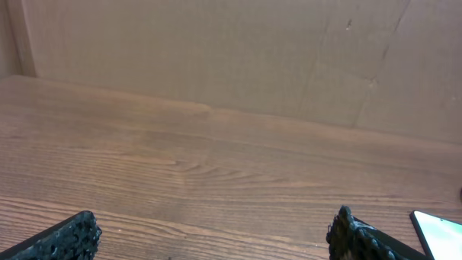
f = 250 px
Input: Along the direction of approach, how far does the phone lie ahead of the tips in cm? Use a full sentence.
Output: Along the gripper's pointing direction, the phone lies ahead of the fingertips by 17.4cm.
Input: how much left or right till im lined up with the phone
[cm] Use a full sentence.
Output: The lateral offset of the phone from the gripper fingertips is 30.2cm right.
